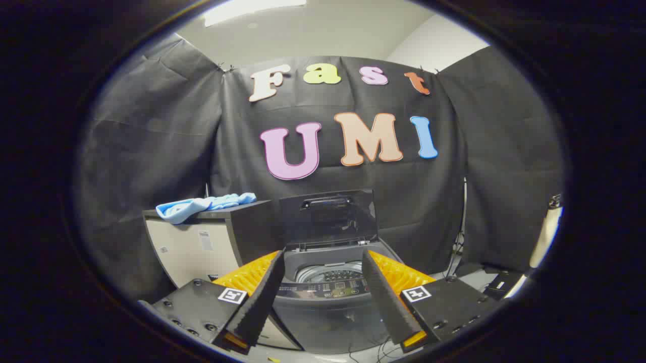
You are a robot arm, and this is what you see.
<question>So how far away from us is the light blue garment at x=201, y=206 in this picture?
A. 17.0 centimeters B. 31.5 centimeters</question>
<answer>B</answer>
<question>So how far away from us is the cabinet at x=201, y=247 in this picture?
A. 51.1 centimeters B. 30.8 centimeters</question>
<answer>B</answer>
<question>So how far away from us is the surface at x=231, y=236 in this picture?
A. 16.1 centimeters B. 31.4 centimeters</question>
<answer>B</answer>
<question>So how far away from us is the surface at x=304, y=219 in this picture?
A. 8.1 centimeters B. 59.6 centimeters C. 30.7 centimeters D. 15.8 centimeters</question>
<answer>B</answer>
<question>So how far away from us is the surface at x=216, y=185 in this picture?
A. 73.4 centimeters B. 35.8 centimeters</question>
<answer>A</answer>
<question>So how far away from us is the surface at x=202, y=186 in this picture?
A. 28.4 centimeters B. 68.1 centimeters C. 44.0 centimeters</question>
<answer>B</answer>
